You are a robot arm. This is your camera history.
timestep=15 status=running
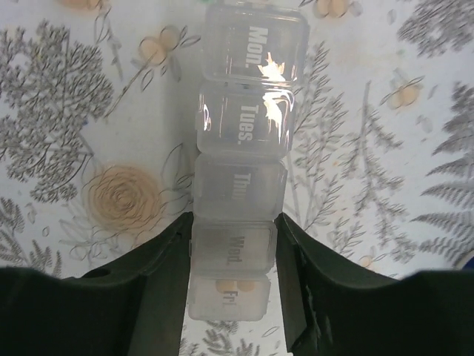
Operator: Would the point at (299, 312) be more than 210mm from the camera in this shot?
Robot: No
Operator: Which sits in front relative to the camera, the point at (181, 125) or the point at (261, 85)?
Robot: point at (261, 85)
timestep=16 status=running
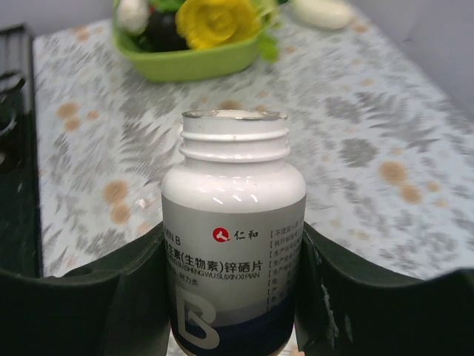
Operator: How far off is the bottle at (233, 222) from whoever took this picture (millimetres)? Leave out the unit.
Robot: 80
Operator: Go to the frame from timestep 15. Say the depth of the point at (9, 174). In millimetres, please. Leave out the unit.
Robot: 145
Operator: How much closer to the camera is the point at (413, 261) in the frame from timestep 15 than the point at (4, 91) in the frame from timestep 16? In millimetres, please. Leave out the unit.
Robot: 347
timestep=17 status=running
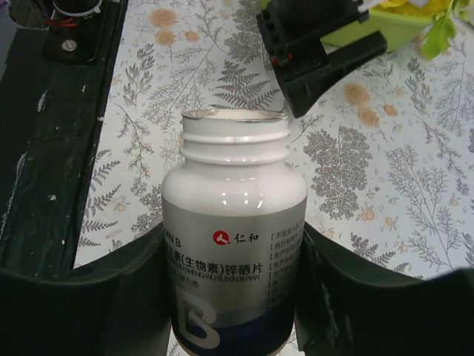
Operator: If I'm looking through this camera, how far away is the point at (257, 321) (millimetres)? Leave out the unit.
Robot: 94
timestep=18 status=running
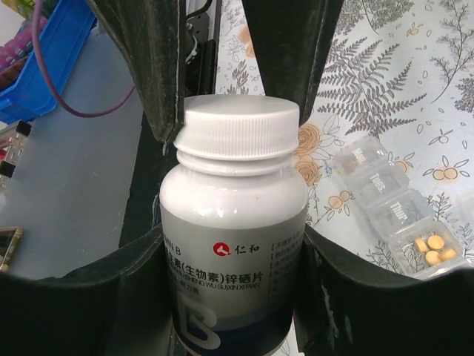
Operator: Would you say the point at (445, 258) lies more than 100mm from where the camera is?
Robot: Yes
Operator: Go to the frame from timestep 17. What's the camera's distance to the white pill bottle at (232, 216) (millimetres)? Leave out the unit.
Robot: 80
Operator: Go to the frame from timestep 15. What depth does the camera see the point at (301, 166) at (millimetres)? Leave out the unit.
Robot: 162
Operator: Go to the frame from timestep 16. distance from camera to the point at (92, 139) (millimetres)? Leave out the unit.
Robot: 499
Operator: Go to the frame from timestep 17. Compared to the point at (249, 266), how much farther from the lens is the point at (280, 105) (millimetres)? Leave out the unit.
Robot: 305
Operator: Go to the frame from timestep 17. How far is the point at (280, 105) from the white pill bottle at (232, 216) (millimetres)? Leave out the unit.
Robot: 335
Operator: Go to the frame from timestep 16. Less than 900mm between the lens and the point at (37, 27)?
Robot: Yes
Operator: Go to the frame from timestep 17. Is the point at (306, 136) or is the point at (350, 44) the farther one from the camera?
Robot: point at (306, 136)
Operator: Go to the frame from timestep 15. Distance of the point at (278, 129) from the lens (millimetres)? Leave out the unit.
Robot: 131
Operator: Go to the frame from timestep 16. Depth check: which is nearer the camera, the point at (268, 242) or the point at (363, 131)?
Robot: point at (268, 242)
